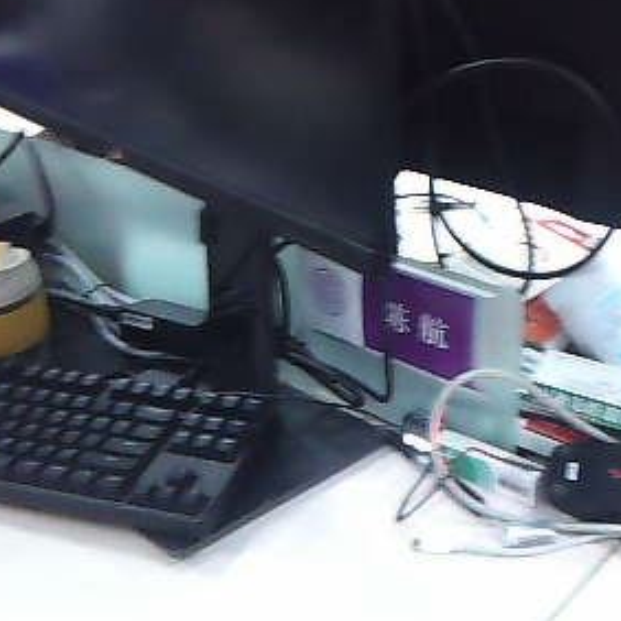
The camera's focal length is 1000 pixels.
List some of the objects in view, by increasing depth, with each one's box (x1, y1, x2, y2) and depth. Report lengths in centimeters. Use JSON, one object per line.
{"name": "purple name plate", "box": [363, 271, 478, 379], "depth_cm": 77.5}
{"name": "white cable", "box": [44, 242, 174, 361], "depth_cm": 104.0}

